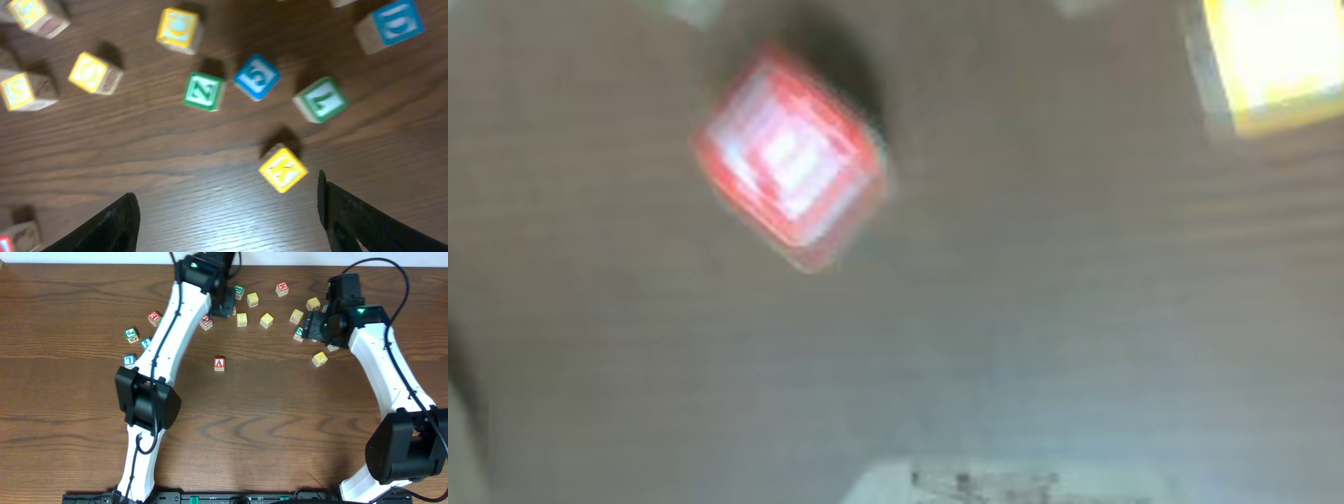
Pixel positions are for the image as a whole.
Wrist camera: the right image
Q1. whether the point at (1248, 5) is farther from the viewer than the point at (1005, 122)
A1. No

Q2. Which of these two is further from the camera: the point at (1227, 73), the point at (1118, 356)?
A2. The point at (1118, 356)

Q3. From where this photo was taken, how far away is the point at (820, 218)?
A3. 23.1 cm

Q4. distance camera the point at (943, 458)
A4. 26.4 cm

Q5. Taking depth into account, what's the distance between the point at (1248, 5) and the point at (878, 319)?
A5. 11.8 cm

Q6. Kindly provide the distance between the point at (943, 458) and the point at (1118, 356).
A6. 5.3 cm

